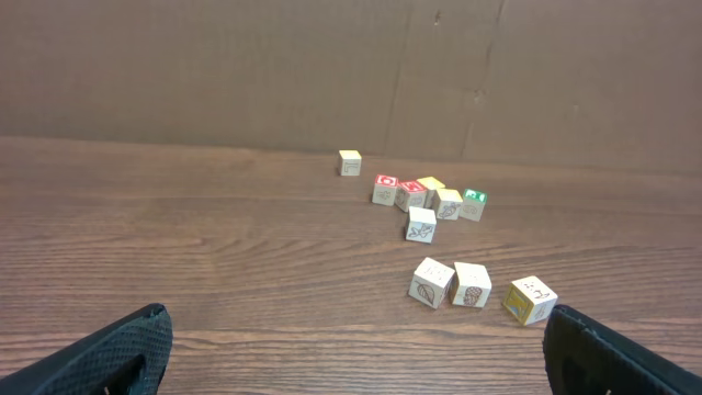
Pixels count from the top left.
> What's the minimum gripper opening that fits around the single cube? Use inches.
approx. 1.2 inches
